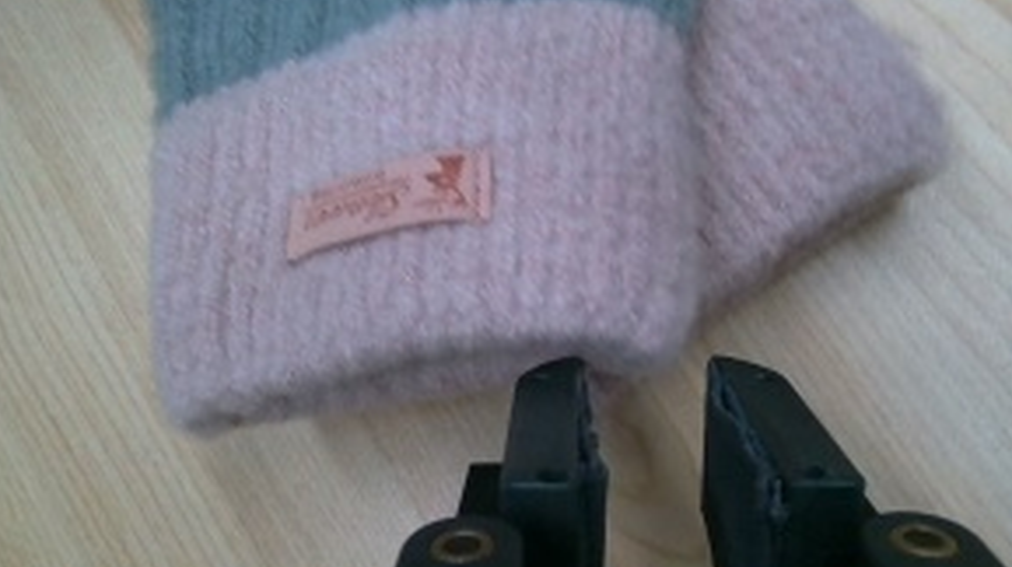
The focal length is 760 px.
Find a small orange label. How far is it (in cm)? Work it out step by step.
Pixel: (428, 187)
Endpoints: (292, 220), (488, 181)
Size in the image = √((488 - 292)² + (220 - 181)²) = 200 px
Actual size ≈ 3.0 cm
Depth = focal length × actual size / size in the image = 760 × 3.0 / 200 = 11.4 cm
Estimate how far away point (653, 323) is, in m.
0.098
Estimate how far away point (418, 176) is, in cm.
11.0
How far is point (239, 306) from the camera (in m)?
0.113
